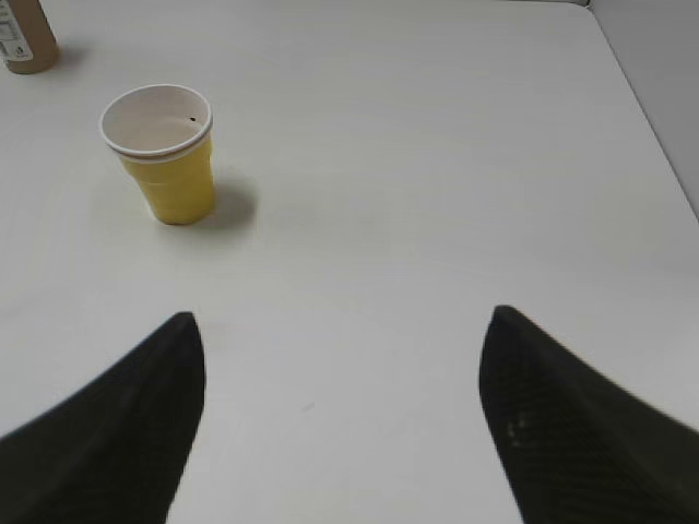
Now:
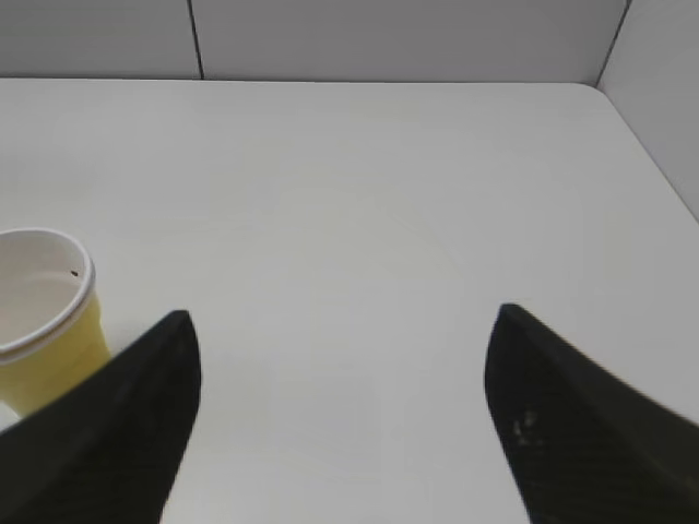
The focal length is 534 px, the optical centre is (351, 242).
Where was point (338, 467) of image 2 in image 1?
[362, 255]
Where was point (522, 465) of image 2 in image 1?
on the gripper
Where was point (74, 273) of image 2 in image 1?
[193, 119]
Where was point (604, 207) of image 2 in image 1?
[573, 103]
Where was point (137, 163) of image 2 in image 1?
[211, 57]
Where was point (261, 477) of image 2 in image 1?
[313, 258]
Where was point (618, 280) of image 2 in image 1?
[573, 154]
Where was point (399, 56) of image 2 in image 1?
out of view
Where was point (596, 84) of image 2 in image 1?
[586, 5]
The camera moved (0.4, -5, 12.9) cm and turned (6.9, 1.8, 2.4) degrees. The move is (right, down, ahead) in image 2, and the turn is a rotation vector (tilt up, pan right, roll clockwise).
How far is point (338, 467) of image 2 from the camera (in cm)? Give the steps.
In image 1: (362, 255)
Lens distortion: small
Without the rotation = (362, 255) rotated by (-6.9, -1.8, -2.4) degrees = (347, 320)
Parallax in y = 320 − 467 = -147 px
Pixels from centre = 320 − 242 = 78 px
Depth = (focal length × move down − pixels from centre × move ahead) ÷ parallax = (534 × (-5) − 78 × 12.9) ÷ (-147) = (-2670 − 1006.2) ÷ (-147) = -3676.2 ÷ (-147) = 25.0 cm
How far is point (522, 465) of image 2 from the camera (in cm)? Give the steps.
In image 1: it moves with the camera, so can't triangulate
Estimated depth ≈ 10.5 cm
